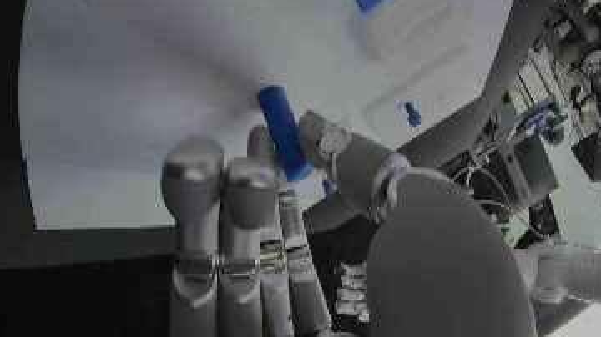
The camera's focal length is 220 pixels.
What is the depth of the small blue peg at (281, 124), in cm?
10.8
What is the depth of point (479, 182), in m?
1.19
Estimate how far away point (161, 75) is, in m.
0.08
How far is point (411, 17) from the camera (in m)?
0.12
